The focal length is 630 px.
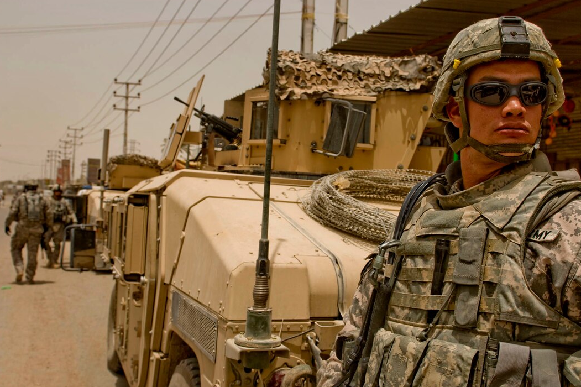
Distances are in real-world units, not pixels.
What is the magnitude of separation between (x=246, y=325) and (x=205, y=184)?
1.51 m

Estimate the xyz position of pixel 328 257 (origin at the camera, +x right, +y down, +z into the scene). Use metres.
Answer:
(0.20, 0.34, 3.39)

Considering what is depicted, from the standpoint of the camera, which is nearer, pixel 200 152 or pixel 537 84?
pixel 537 84

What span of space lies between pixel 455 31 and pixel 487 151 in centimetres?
743

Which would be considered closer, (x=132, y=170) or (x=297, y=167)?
(x=297, y=167)

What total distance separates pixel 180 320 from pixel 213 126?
3119mm

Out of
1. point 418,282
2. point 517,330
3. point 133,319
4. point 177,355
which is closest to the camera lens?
point 517,330

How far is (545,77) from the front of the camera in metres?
2.01

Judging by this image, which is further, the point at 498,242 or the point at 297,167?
the point at 297,167

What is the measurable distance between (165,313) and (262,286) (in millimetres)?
1547

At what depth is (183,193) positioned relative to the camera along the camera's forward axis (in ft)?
13.5

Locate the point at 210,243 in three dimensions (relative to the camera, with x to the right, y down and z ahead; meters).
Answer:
(-0.43, 0.27, 3.41)

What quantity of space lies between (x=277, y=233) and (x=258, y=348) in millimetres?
893

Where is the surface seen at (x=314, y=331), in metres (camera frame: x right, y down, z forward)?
(0.12, 0.69, 3.14)

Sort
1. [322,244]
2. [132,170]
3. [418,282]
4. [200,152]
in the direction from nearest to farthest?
[418,282] → [322,244] → [200,152] → [132,170]

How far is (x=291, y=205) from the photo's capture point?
426cm

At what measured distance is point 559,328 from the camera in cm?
174

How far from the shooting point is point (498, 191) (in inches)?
78.4

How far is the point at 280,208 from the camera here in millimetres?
4141

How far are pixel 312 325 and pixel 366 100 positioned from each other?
8.95ft

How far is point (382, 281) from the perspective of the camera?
7.64 ft

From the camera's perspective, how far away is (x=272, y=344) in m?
2.86

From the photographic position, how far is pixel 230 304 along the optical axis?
3010 mm
